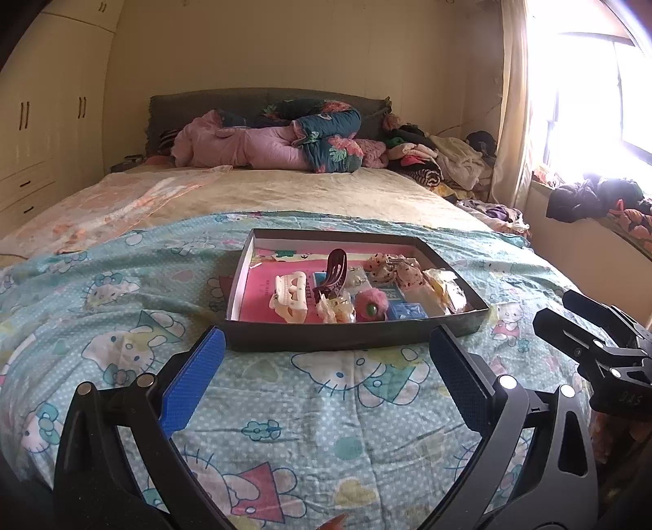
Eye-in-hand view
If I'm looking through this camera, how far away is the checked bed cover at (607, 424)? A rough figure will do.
No checked bed cover in view, so I can't say.

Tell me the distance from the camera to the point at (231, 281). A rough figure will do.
The point at (231, 281) sits about 0.32 m away.

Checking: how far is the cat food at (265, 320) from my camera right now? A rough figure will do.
This photo doesn't show any cat food.

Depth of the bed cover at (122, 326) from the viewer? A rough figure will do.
Approximately 0.20 m.

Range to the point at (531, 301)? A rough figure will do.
Roughly 0.33 m.

